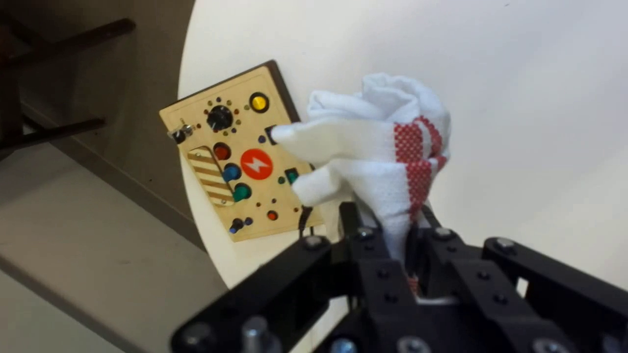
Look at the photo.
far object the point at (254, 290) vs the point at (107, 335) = point at (107, 335)
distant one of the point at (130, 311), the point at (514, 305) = point at (130, 311)
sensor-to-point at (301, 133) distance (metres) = 0.156
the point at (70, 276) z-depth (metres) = 1.315
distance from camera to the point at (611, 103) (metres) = 0.334
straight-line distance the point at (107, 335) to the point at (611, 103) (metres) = 1.499
